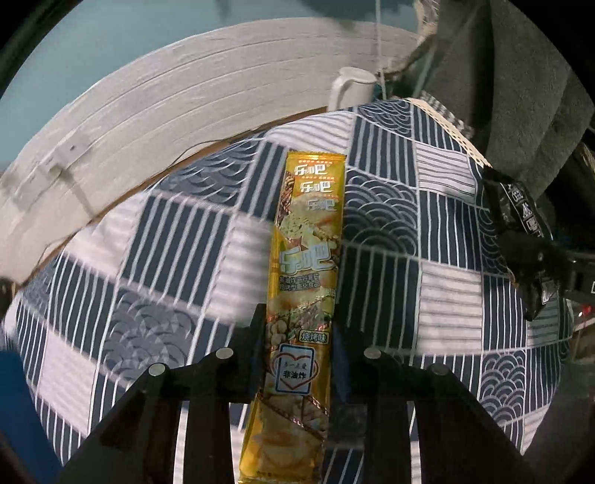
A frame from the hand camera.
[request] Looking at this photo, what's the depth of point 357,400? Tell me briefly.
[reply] The camera sees point 357,400 at a depth of 6.4cm.
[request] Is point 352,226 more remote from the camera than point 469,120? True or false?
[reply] False.
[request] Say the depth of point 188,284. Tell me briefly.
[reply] The camera sees point 188,284 at a depth of 14.1cm.
